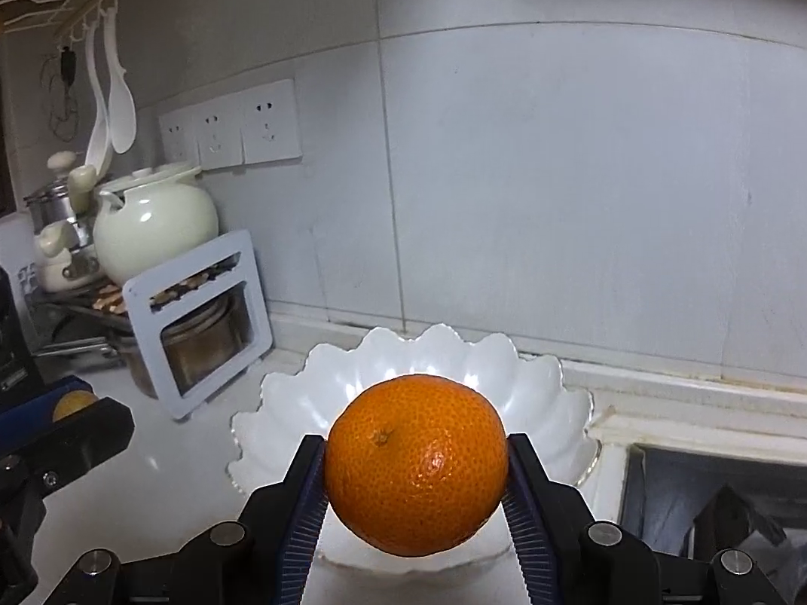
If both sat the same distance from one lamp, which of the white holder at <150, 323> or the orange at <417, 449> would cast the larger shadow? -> The white holder
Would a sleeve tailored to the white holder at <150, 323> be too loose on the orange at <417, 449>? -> Yes
